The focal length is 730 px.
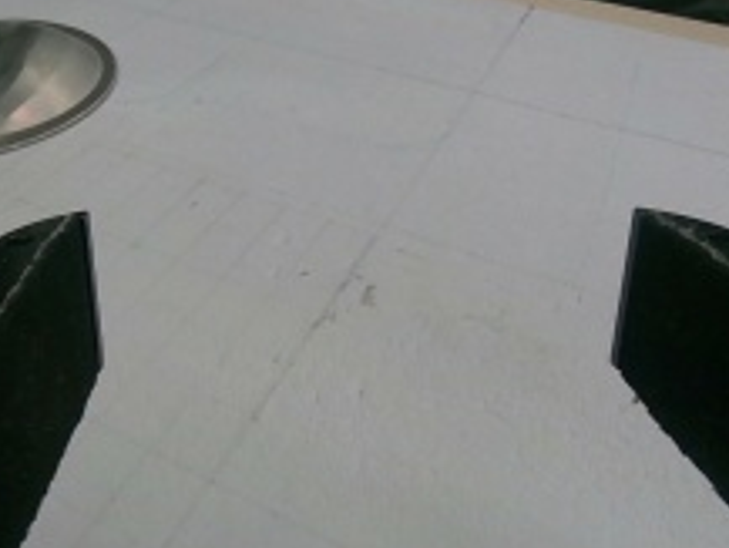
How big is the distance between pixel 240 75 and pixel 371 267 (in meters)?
0.160

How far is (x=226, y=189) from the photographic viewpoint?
0.301 metres

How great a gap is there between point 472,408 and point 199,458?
0.083 m

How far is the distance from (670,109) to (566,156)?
81mm

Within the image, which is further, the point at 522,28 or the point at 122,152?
the point at 522,28

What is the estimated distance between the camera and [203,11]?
0.434 metres

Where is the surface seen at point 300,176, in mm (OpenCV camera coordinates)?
(-28, -42, 312)

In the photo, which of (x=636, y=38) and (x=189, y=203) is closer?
(x=189, y=203)

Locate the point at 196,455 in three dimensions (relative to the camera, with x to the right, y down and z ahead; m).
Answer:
(-0.048, 0.052, 0.207)

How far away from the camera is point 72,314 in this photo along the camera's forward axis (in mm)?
91

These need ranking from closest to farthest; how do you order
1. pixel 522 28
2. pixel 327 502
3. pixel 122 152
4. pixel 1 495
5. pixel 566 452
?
pixel 1 495, pixel 327 502, pixel 566 452, pixel 122 152, pixel 522 28

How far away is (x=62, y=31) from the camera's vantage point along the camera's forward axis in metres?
0.385

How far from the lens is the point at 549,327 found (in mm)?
259

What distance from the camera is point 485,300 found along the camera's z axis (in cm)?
26.6

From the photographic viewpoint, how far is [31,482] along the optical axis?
0.078 meters

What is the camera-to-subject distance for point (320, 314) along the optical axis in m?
0.254

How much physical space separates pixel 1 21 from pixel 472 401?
13.68 inches

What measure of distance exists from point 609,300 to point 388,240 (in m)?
0.082

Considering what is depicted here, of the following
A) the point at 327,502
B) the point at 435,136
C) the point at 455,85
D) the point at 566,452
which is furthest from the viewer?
the point at 455,85

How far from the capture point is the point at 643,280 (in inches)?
3.98

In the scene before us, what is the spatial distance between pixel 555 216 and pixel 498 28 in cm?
18.3

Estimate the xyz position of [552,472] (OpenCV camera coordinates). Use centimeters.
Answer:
(5.2, 5.5, 21.7)

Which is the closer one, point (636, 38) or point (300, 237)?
point (300, 237)
